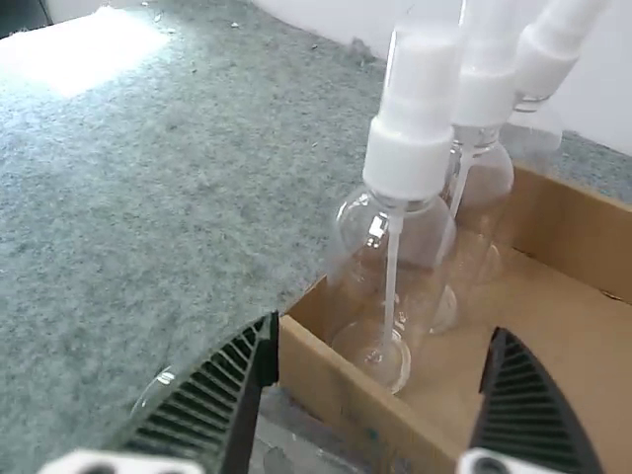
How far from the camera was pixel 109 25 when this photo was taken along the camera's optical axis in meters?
0.493

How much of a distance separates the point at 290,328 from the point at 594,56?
30.0cm

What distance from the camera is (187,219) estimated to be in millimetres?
277

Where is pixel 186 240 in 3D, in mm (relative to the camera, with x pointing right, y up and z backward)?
(-83, -1, -265)

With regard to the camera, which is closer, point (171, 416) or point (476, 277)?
point (171, 416)

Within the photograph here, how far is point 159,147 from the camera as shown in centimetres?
33.1

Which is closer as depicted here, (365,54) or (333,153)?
(333,153)

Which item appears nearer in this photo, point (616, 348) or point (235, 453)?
point (235, 453)

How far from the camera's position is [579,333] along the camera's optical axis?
0.744 feet

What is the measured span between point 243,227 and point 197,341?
0.081 meters

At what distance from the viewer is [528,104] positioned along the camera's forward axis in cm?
17.7

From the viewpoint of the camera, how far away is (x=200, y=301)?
9.22 inches

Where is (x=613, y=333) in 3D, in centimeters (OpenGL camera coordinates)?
(14.6, -4.8, -22.6)

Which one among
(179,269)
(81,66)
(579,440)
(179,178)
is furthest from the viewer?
(81,66)

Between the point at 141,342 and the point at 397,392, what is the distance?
124mm

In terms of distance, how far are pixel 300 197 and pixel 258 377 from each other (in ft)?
0.637

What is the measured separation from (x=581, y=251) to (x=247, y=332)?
19.5 centimetres

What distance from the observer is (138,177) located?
0.306 metres

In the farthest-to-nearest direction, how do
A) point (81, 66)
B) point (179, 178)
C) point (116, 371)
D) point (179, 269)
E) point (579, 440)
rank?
point (81, 66) → point (179, 178) → point (179, 269) → point (116, 371) → point (579, 440)

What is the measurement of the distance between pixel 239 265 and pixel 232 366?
0.489 ft

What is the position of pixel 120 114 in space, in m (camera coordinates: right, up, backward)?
(-0.166, 0.101, -0.364)

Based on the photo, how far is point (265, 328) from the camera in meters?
0.122

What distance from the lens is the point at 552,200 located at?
229 millimetres
